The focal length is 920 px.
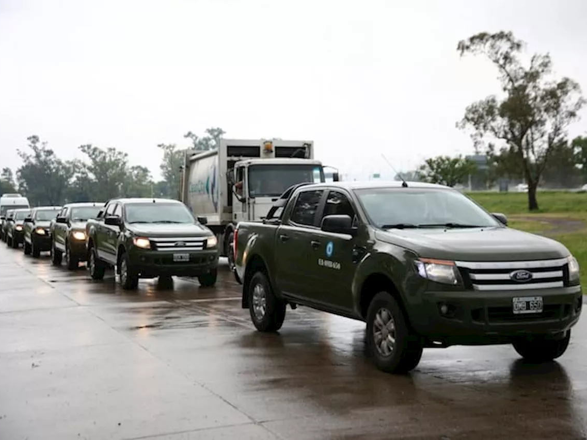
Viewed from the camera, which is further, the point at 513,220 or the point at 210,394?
the point at 513,220

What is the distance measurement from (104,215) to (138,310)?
667 cm

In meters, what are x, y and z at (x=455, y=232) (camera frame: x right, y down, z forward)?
(1.60, 0.12, 9.04)

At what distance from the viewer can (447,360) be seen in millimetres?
9522

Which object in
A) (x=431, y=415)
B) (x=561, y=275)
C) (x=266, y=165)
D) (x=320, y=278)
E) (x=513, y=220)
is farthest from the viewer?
(x=513, y=220)

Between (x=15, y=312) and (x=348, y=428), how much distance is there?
8811 mm

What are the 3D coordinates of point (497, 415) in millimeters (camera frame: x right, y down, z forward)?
(1566, 1499, 7018)

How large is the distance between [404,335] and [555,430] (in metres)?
2.11

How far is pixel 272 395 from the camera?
25.5 ft

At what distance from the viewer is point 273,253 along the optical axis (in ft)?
36.5

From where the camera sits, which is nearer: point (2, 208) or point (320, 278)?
point (320, 278)

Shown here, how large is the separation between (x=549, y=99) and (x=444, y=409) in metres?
55.6

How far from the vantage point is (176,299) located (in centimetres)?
1606

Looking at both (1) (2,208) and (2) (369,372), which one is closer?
(2) (369,372)

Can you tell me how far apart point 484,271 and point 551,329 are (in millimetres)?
826

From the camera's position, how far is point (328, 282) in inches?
387

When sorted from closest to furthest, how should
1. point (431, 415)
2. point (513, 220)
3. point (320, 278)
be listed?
point (431, 415) → point (320, 278) → point (513, 220)

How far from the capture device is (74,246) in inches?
950

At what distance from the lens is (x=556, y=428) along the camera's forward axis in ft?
21.6

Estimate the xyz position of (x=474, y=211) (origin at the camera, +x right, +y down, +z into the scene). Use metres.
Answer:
(1.97, -0.10, 9.97)

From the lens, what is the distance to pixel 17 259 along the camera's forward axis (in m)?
29.4

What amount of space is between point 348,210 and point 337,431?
373 cm

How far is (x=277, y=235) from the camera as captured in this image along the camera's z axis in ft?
36.3
